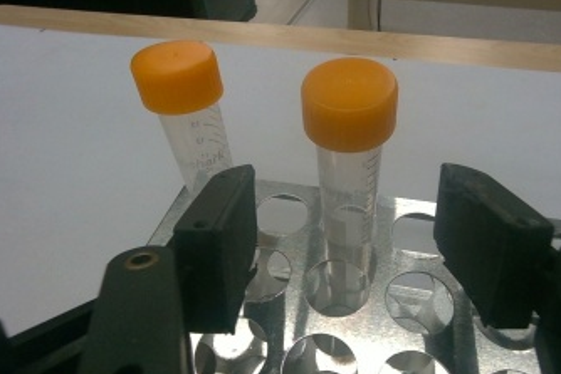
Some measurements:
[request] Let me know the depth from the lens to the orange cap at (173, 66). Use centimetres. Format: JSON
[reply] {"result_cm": 8.7}
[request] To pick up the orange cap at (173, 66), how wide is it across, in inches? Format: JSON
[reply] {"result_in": 0.8}
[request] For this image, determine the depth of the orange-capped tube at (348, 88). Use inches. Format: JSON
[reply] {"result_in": 3.0}
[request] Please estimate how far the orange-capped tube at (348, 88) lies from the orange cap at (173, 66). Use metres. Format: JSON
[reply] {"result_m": 0.043}
